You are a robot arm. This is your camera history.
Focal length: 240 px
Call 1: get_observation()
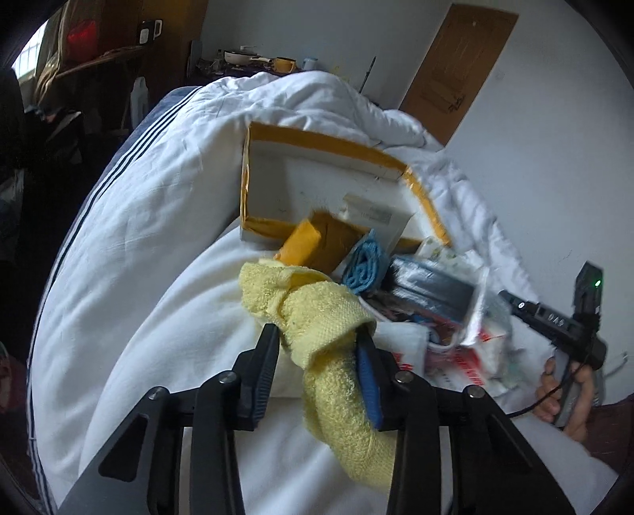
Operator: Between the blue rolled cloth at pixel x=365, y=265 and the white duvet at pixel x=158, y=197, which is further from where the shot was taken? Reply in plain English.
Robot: The white duvet is deeper.
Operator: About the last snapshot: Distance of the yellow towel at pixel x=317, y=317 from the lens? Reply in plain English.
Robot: Maybe 10.7 centimetres.
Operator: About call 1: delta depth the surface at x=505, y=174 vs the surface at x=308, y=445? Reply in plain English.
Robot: Roughly 115.2 centimetres.
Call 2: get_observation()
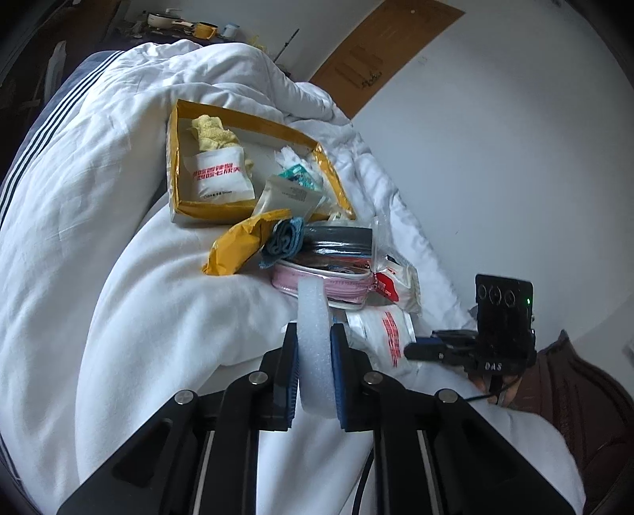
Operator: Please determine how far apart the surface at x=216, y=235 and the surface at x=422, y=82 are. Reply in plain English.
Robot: 216.9 centimetres or so.
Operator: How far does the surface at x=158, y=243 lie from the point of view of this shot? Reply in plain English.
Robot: 19.4 centimetres.
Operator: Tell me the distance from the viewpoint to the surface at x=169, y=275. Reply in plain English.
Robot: The depth is 17.5 centimetres.
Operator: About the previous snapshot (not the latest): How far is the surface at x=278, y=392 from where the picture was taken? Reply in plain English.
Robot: Close to 13.8 centimetres.
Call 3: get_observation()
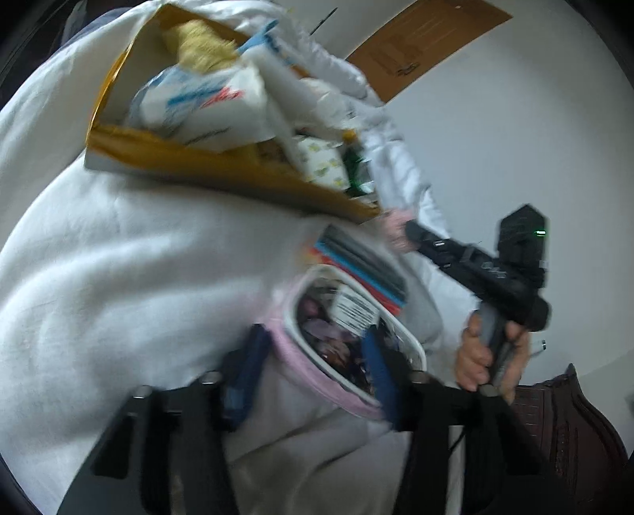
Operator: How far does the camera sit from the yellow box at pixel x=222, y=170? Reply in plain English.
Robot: Looks like 14.1 centimetres.
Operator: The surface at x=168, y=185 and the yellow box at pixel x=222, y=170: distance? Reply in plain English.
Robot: It comes to 3.8 centimetres.
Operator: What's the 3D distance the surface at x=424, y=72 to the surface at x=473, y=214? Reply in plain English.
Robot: The distance is about 135.2 centimetres.
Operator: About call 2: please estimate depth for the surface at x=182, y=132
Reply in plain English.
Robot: It's roughly 25.5 centimetres from the lens.
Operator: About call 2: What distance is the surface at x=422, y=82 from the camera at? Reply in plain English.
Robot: Roughly 145.4 centimetres.
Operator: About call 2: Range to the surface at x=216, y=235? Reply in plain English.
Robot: About 23.7 centimetres.
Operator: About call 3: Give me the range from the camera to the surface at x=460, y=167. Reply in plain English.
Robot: Its depth is about 136.2 centimetres.
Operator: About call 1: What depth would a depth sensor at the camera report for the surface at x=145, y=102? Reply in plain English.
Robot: Close to 106.8 centimetres.
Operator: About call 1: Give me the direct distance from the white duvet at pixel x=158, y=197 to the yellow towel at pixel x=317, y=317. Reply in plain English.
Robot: Around 23.4 centimetres.
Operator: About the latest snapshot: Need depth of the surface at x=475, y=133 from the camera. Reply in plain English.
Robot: The depth is 123.2 centimetres.
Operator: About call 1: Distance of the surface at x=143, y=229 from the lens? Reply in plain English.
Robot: Around 20.8 centimetres.
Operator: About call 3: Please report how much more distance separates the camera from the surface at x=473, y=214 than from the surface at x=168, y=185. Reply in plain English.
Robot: It's 118.7 centimetres farther away.
